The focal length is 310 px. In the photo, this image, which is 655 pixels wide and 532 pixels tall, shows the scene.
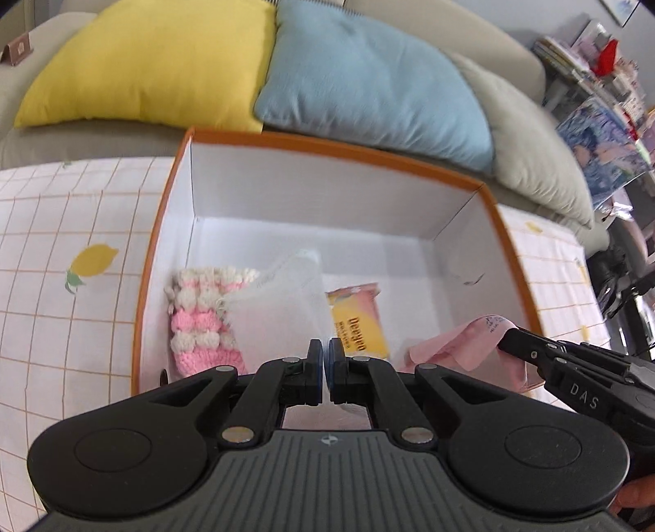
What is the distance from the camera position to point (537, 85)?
0.922 metres

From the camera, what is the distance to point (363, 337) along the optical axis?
0.240m

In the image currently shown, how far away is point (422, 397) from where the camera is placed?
86 mm

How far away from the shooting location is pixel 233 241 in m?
0.291

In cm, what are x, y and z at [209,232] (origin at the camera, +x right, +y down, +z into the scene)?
(-11.9, -4.1, 28.7)

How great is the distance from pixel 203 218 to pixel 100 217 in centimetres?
12.1

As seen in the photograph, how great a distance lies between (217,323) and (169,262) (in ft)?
0.186

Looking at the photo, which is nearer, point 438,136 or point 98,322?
point 98,322

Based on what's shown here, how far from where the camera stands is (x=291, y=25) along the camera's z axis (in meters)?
0.380

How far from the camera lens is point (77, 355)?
0.631ft

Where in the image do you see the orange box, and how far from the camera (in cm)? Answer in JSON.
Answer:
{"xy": [510, 246], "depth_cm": 25.3}

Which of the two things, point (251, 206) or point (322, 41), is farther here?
point (322, 41)

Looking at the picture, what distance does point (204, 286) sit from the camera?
214mm

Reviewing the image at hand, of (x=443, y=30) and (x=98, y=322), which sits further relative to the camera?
(x=443, y=30)

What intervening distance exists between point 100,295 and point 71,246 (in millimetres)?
74

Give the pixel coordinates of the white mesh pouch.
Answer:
(278, 303)

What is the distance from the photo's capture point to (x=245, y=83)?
0.322 m

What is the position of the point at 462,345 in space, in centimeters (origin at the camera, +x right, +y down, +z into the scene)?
(10.3, 5.5, 21.6)

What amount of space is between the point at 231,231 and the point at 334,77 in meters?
0.247
